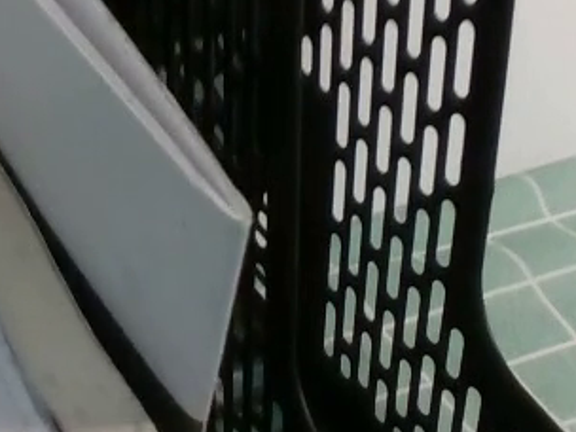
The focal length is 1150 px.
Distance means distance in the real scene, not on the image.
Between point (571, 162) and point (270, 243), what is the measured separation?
14.89 inches

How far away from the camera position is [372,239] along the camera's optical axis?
48.7cm

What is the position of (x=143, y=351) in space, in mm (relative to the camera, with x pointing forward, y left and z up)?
(221, 28, -26)

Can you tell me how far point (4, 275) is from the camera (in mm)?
231

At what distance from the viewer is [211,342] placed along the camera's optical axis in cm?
19.8

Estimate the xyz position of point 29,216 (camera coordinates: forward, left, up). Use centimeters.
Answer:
(24.6, 5.6, 0.0)

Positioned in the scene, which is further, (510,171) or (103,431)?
(510,171)

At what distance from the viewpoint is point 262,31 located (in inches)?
15.76

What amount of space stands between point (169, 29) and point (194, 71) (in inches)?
0.79

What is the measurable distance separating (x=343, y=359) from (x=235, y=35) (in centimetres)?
16.2

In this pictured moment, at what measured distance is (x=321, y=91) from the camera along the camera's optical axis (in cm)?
46.2

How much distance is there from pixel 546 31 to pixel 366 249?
0.22 m

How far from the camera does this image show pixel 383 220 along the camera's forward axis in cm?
46.6

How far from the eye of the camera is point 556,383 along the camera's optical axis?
1.981ft

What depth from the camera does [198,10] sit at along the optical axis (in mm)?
424

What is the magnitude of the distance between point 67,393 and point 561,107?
53.3cm

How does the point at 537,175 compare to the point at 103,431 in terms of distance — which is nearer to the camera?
the point at 103,431

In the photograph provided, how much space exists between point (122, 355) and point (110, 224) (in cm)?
2.9

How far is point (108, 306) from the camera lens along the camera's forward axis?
229mm

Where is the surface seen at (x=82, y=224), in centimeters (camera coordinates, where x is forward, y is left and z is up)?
(22.9, 4.1, -0.2)
